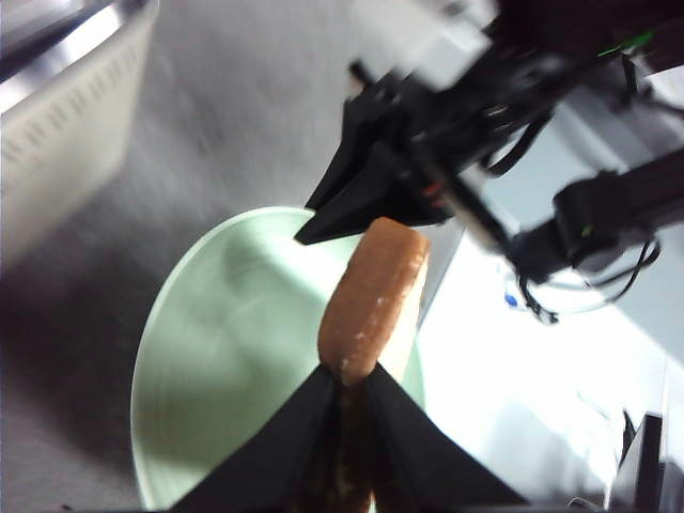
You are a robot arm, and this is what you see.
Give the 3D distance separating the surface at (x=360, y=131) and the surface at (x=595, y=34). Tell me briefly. Approximately 123 mm.
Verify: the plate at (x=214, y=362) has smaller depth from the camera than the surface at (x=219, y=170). Yes.
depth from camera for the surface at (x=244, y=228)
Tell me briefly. Looks like 264 mm.
